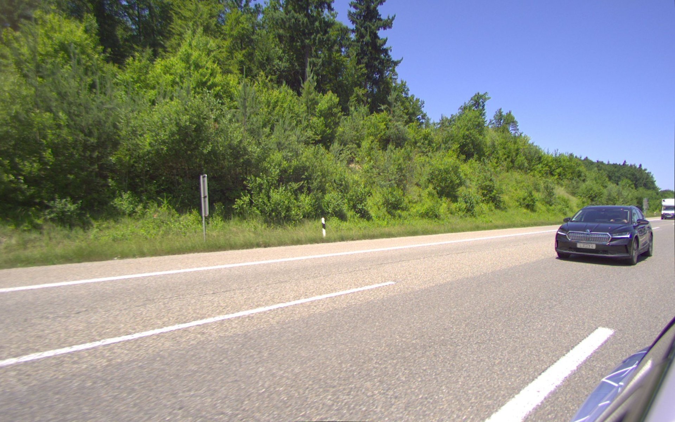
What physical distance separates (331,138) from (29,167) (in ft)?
67.0

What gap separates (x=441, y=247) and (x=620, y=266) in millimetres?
5257

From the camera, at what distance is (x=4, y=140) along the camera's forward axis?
12.4 metres

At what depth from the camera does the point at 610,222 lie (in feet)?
32.4

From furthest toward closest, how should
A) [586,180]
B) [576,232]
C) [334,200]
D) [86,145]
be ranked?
[586,180] > [334,200] > [86,145] > [576,232]

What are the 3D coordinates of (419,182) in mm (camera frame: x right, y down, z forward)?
(8335, -2243, 33686)

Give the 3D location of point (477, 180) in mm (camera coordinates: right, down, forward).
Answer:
(15605, -2743, 37719)

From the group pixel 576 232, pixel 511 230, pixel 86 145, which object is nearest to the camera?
pixel 576 232

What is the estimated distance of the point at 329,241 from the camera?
1495cm

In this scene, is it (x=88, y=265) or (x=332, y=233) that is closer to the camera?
(x=88, y=265)

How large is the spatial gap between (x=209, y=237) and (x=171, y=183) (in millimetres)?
5972

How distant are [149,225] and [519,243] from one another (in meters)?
15.3

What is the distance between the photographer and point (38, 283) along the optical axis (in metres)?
6.61

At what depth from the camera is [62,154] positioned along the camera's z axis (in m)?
12.9

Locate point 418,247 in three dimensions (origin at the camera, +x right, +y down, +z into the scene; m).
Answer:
(3.21, 1.44, 13.03)

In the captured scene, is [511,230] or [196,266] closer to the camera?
[196,266]

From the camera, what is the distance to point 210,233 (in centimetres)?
1270

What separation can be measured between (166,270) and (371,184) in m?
20.0

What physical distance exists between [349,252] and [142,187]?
33.2 feet

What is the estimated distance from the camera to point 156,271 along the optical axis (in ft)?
26.0

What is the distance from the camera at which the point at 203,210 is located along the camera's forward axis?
43.7 feet

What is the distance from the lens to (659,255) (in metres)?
11.2

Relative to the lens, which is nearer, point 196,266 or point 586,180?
point 196,266
